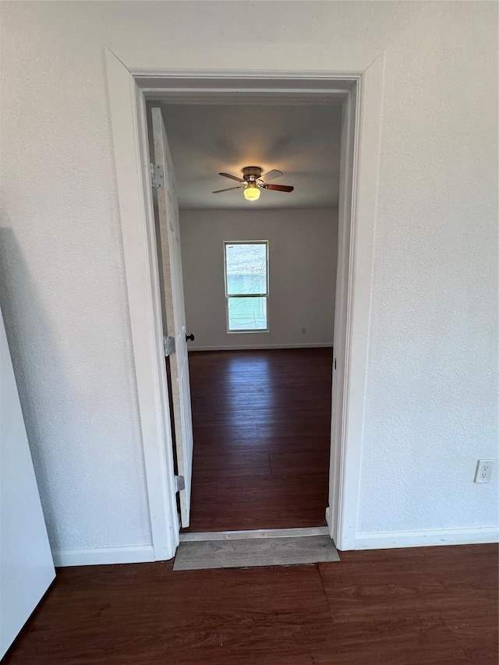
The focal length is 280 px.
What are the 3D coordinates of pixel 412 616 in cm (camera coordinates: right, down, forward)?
(68, 118, 118)

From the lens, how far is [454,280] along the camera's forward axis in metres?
1.20

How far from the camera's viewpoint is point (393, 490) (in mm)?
1398

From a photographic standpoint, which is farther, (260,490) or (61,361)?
(260,490)

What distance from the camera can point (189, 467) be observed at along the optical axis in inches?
70.2

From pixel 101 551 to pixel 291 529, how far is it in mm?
962

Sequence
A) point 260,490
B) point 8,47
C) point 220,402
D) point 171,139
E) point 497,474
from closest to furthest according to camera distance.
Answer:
point 8,47
point 497,474
point 260,490
point 171,139
point 220,402

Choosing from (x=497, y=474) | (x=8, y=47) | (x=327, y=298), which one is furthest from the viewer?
(x=327, y=298)

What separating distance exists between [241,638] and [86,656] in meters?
0.58

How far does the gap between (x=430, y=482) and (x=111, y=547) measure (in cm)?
160

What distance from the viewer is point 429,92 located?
1054mm

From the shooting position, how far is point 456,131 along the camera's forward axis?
1.09m

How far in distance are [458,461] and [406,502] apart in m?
0.32

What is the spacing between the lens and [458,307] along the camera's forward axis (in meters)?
1.23

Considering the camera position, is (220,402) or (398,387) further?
(220,402)

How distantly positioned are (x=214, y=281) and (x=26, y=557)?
438 cm

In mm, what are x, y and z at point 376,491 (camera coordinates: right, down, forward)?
(622, 780, 1394)

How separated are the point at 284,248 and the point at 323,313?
1.41 m

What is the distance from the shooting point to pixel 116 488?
133 centimetres

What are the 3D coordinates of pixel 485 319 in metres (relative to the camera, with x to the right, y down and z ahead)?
(1.03, -0.06, 1.24)

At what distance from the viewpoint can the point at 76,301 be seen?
1150mm

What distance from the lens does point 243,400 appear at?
3176 mm

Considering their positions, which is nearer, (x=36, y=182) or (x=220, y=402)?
(x=36, y=182)
